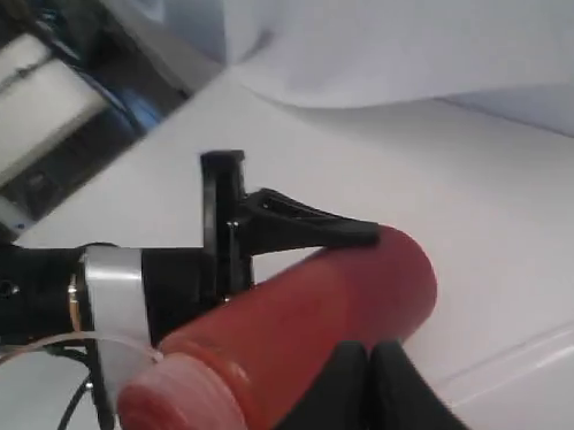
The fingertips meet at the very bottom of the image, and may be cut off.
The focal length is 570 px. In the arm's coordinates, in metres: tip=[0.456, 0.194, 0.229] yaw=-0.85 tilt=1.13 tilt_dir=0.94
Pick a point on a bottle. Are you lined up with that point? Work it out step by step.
Bottle: at (293, 316)
Where the gripper would land if it went straight down: below the picture
Error right in the picture: about -0.059 m
Error up in the picture: about 0.081 m
Picture right, in the arm's axes = (cos(yaw), sin(yaw)) = (cos(-0.85), sin(-0.85)) = (0.660, -0.751)
Picture up, in the arm's axes = (-sin(yaw), cos(yaw)) = (0.751, 0.660)
Move = error right * picture right + error up * picture up = -0.059 * (0.660, -0.751) + 0.081 * (0.751, 0.660) = (0.022, 0.098) m
Target = tip + move = (0.456, 0.194) + (0.022, 0.098) = (0.478, 0.292) m
Distance to move = sqrt(0.022^2 + 0.098^2) = 0.100 m
Lined up (within 0.02 m)? 0.100 >= 0.02, so no
